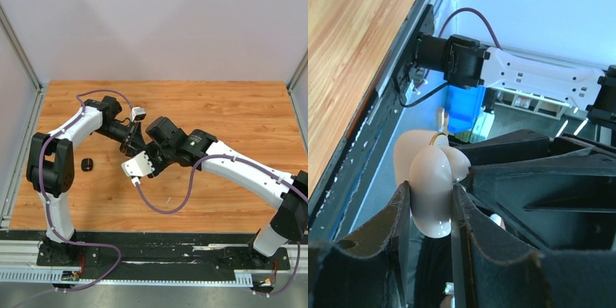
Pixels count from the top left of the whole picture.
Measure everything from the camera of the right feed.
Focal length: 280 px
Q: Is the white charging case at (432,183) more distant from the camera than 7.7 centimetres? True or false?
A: True.
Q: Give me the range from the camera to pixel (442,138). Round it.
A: Roughly 16 centimetres.
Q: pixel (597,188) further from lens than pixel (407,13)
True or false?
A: False.
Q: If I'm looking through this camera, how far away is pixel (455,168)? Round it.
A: Roughly 15 centimetres.
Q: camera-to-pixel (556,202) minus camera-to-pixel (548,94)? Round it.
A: Roughly -34 centimetres.
